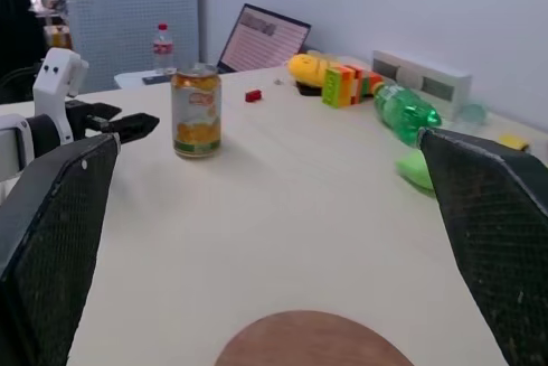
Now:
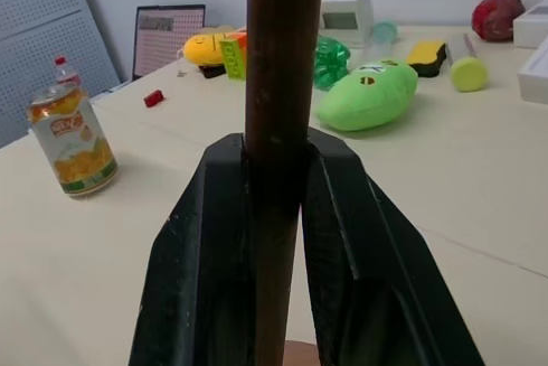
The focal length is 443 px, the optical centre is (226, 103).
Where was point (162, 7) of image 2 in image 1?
[269, 12]
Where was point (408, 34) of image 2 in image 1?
[496, 122]
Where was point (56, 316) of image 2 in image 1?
[168, 242]
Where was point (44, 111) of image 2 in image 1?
[187, 82]
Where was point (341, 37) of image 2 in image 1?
[436, 105]
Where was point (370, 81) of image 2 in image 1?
hidden
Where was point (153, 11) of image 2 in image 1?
[259, 13]
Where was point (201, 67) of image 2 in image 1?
[298, 83]
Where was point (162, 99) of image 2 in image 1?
[260, 98]
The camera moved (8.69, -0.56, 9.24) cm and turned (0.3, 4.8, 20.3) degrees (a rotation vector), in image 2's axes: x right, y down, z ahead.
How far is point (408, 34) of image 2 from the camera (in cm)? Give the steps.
Match in image 1: (496, 122)
Lens distortion: small
Corrected for the turn = (496, 122) rotated by (-0.3, -4.8, -20.3) degrees = (439, 39)
Shift in x = 439 - 408 = 31 px
Pixels from centre = 439 - 226 = 213 px
Depth = (focal length * move right - pixels from centre * move ahead) / shift = (443 * 8.69 - 213 * 9.24) / 31 = (3849.67 - 1968.12) / 31 = 1881.55 / 31 = 60.7 cm
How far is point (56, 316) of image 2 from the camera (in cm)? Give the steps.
Match in image 1: (168, 242)
Lens distortion: small
Corrected for the turn = (168, 242) rotated by (-0.3, -4.8, -20.3) degrees = (184, 264)
Shift in x = 184 - 56 = 128 px
Pixels from centre = 184 - 226 = -42 px
Depth = (focal length * move right - pixels from centre * move ahead) / shift = (443 * 8.69 - (-42) * 9.24) / 128 = (3849.67 - (-388.08)) / 128 = 4237.75 / 128 = 33.1 cm
